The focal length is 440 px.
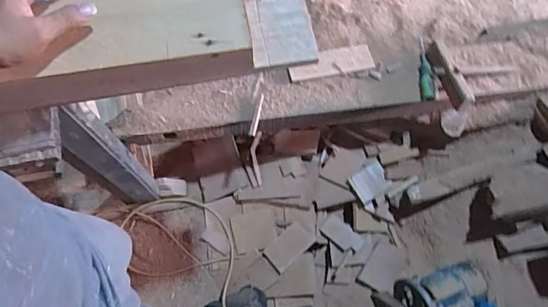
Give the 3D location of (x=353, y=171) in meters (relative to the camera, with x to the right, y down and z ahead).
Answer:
(0.215, 0.049, 1.190)

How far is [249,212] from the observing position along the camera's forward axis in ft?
4.100

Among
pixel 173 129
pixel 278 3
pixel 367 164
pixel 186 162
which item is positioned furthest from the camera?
pixel 186 162

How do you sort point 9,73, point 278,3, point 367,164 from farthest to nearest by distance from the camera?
point 367,164
point 278,3
point 9,73

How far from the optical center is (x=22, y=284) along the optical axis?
0.897 ft

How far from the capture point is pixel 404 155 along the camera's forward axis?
120.4cm

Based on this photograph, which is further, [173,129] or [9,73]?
[173,129]

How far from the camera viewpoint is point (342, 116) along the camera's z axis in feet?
3.490

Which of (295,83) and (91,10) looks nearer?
(91,10)

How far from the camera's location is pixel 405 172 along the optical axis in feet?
3.903

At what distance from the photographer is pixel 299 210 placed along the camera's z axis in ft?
3.991

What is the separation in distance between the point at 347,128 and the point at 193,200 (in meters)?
0.495

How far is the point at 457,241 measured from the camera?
1.172 metres

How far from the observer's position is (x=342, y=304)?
1196 millimetres

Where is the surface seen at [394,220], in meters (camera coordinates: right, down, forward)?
(0.338, 0.188, 1.227)

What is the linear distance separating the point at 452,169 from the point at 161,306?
0.875 m

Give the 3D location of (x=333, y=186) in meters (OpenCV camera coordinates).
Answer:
(0.162, 0.089, 1.194)

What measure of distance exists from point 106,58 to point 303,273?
2.838ft

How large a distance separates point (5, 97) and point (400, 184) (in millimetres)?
946

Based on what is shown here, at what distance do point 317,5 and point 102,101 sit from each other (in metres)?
0.786

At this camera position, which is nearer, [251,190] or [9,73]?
[9,73]

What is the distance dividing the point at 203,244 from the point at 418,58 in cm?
77.0

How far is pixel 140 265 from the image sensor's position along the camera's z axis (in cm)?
124.6
